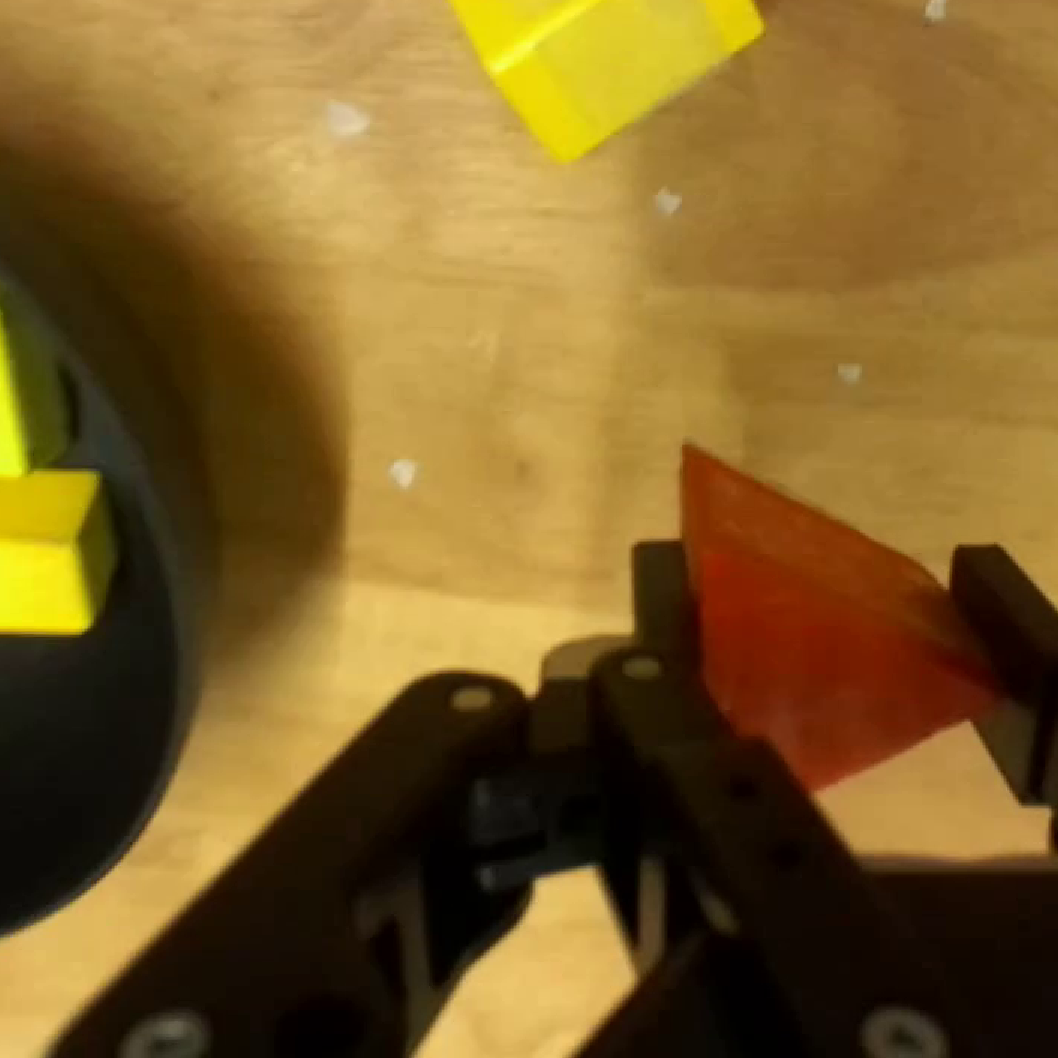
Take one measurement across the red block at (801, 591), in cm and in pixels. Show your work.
Actual size: about 5.0 cm
Endpoints: (735, 469), (892, 756)
Apparent size = sqrt((892 - 735)^2 + (756 - 469)^2) = 327 px
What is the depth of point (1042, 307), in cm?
22.5
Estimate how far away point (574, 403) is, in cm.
23.9
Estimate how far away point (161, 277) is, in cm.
23.1
